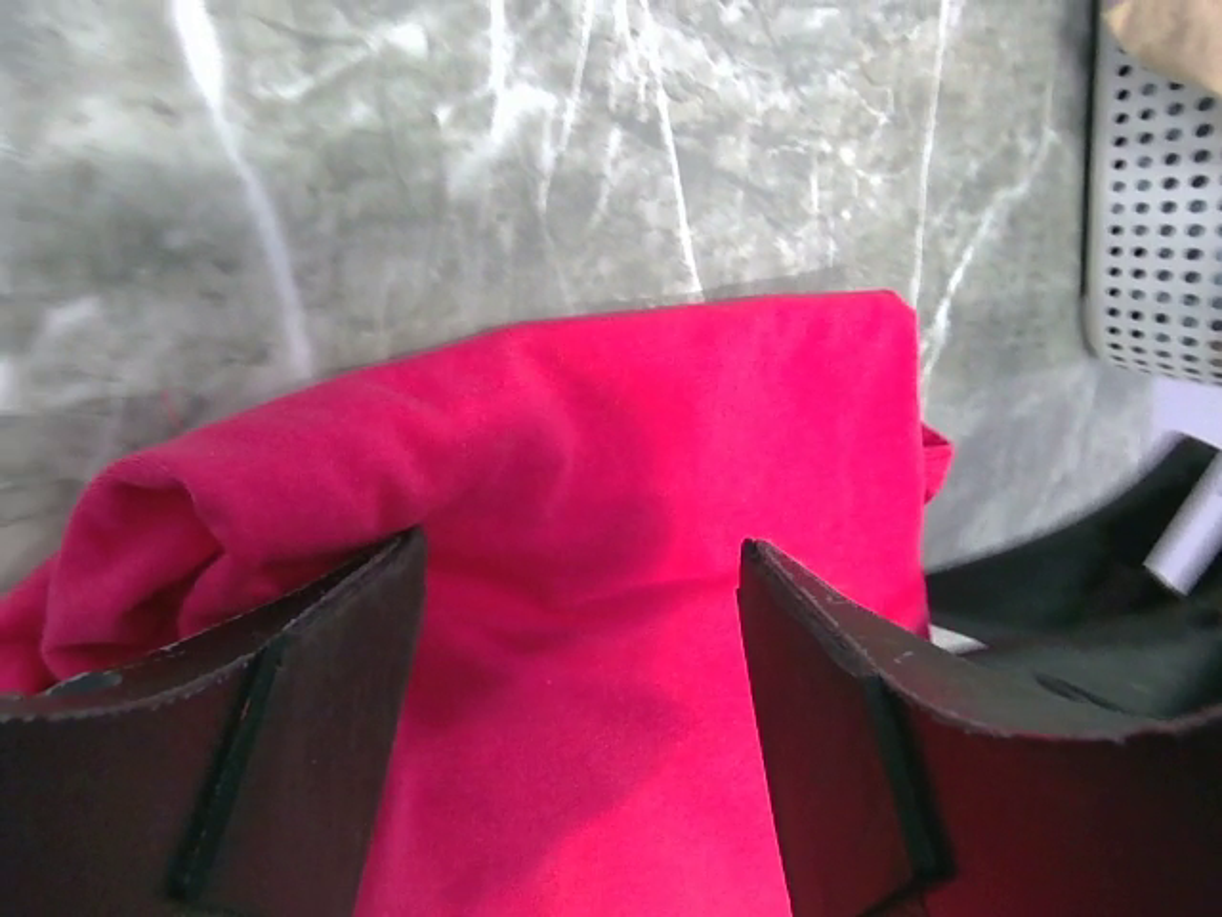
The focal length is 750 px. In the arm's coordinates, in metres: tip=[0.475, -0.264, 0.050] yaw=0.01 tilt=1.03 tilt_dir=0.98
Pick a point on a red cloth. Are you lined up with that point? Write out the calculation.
Red cloth: at (587, 467)
Spot straight below the gripper: (539, 542)
Error right in the picture ≈ 0.012 m
Error up in the picture ≈ 0.016 m
Picture right, in the arm's axes = (cos(yaw), sin(yaw)) = (cos(0.01), sin(0.01)) = (1.000, 0.010)
Picture up, in the arm's axes = (-sin(yaw), cos(yaw)) = (-0.010, 1.000)
Move = error right · picture right + error up · picture up = 0.012 · (1.000, 0.010) + 0.016 · (-0.010, 1.000) = (0.012, 0.016) m
New position = tip + move = (0.475, -0.264) + (0.012, 0.016) = (0.487, -0.248) m
Length of the move = √(0.012² + 0.016²) = 0.02000 m
Lined up (within 0.02 m)? 0.02000 ≥ 0.02, so no
